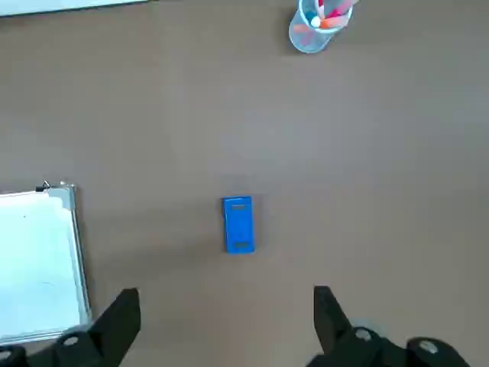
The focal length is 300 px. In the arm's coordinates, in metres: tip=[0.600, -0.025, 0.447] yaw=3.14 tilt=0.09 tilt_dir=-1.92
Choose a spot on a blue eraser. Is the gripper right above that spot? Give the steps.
Blue eraser: at (237, 206)
Spot straight below the gripper: (235, 206)
Offset right in the picture ~ 0.003 m
Offset up in the picture ~ 0.000 m
Picture right, in the arm's axes = (cos(yaw), sin(yaw)) = (cos(3.14), sin(3.14)) = (-1.000, 0.002)
Picture up, in the arm's axes = (-sin(yaw), cos(yaw)) = (-0.002, -1.000)
Move = offset right * picture right + offset up * picture up = 0.003 * (-1.000, 0.002) + 0.000 * (-0.002, -1.000) = (-0.003, 0.000) m
New position = tip + move = (0.600, -0.025) + (-0.003, 0.000) = (0.597, -0.025) m
Length of the move = sqrt((-0.003)**2 + 0.000**2) = 0.003 m
Lined up (within 0.02 m)? 0.003 < 0.02, so yes
